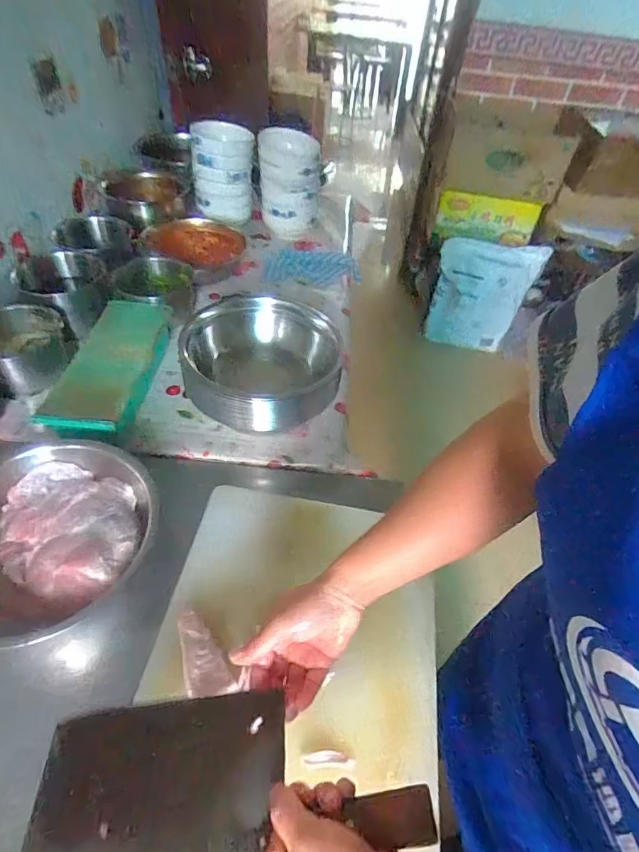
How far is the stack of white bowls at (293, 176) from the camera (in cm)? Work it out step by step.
Endpoints: (287, 128), (293, 240)
Actual size: about 28.0 cm
Size in pixels = sqrt((293 - 287)^2 + (240 - 128)^2) = 112 px
Focal length: about 450 px
Distance from the camera = focal length * actual size / size in pixels = 450 * 28.0 / 112 = 112.5 cm
